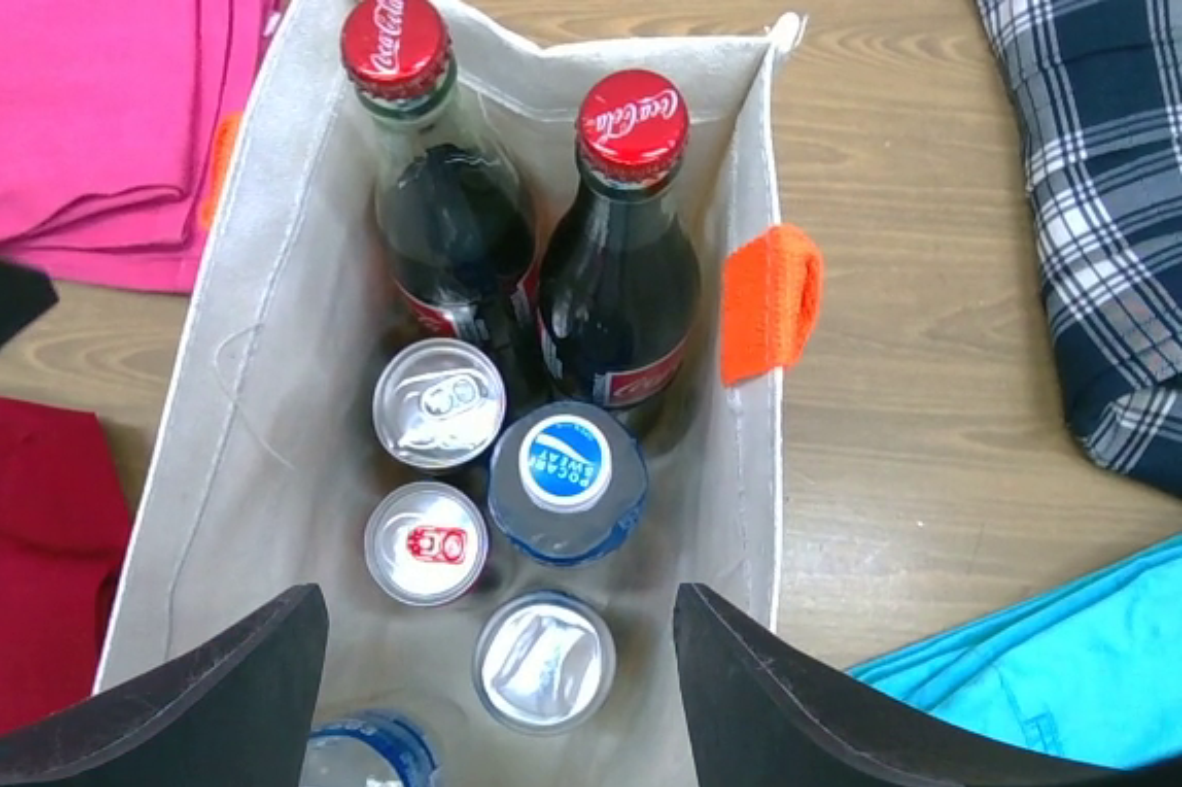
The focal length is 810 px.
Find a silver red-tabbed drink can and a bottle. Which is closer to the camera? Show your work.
Silver red-tabbed drink can: pixel (425, 540), depth ≈ 33.6 cm
Bottle: pixel (620, 277), depth ≈ 25.1 cm
Compare the depths: 25.1 < 33.6
Closer to the camera: bottle
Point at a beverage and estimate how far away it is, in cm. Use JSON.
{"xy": [567, 495], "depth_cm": 26.0}
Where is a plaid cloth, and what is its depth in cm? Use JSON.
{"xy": [1092, 66], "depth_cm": 44.1}
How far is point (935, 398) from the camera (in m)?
0.462
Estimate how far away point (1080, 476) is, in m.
0.450
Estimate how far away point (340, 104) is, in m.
0.253
